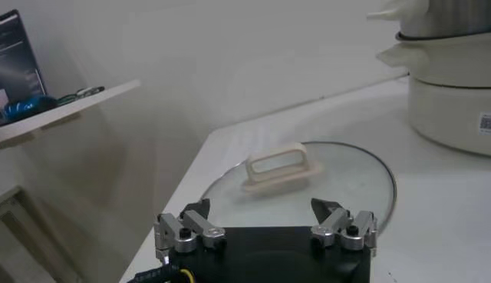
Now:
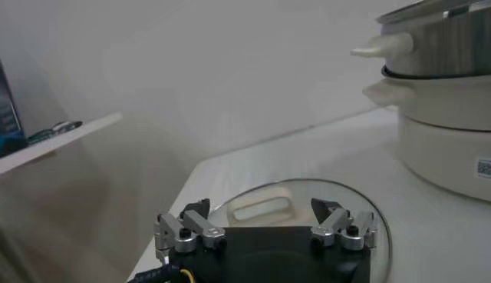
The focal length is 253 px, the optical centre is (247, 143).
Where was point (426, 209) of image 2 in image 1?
[430, 164]
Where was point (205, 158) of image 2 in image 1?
[218, 127]
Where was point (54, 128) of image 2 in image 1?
[78, 93]
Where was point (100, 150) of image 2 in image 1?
[118, 117]
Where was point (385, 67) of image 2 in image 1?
[399, 33]
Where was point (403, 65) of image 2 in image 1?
[417, 27]
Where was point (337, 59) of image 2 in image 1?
[352, 30]
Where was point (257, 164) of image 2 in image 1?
[269, 131]
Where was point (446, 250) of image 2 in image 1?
[445, 195]
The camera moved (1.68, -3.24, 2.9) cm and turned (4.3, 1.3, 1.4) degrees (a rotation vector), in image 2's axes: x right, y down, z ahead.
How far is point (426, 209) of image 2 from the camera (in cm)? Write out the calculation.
Match in image 1: (430, 164)
Lens distortion: small
Corrected for the turn = (430, 164) rotated by (-4.3, -1.3, -1.4) degrees = (424, 178)
Parallax in y = 178 - 209 = -31 px
Pixels from centre = 178 - 143 = 35 px
Depth = (focal length * move down - pixels from centre * move ahead) / parallax = (253 * (-3.24) - 35 * 2.9) / (-31) = (-819.72 - 101.5) / (-31) = -921.22 / (-31) = 29.7 cm
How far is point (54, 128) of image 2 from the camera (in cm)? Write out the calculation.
Match in image 1: (78, 93)
Lens distortion: small
Corrected for the turn = (78, 93) rotated by (-4.3, -1.3, -1.4) degrees = (71, 116)
Parallax in x = 71 - 54 = 17 px
Pixels from centre = 71 - 247 = -176 px
Depth = (focal length * move right - pixels from centre * move ahead) / parallax = (253 * 1.68 - (-176) * 2.9) / 17 = (425.04 - (-510.4)) / 17 = 935.44 / 17 = 55.0 cm
